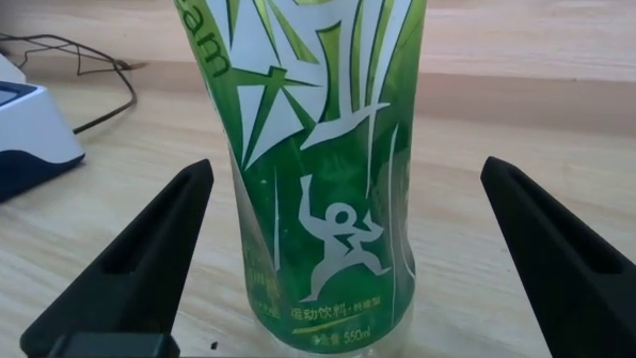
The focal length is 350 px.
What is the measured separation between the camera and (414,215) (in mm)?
198

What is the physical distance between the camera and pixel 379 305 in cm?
11.2

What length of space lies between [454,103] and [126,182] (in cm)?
28.9

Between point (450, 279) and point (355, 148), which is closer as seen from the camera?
point (355, 148)

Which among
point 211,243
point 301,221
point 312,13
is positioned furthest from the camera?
point 211,243

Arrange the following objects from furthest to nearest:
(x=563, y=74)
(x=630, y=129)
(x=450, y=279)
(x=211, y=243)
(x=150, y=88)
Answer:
(x=150, y=88)
(x=563, y=74)
(x=630, y=129)
(x=211, y=243)
(x=450, y=279)

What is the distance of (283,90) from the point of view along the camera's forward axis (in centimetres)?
7.5

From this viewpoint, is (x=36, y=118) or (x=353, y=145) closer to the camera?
(x=353, y=145)

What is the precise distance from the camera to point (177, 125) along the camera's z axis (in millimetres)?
356

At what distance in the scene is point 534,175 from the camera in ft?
0.71

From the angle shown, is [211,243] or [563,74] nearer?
[211,243]

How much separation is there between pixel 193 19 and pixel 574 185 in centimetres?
22.6

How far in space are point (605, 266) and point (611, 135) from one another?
0.23 meters

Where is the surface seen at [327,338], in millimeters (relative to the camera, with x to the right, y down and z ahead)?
(3, 53, 114)

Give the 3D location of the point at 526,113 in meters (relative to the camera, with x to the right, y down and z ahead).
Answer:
(0.176, -0.055, 0.289)

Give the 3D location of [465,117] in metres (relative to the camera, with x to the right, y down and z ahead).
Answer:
(0.127, -0.053, 0.295)

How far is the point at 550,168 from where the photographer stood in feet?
0.73

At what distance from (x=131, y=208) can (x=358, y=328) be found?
0.19m

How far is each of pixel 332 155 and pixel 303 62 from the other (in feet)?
0.07

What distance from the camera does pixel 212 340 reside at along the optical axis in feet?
0.48

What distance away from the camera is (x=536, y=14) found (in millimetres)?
334

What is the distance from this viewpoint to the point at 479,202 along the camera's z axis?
20.1 cm

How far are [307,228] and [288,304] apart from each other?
0.106 ft
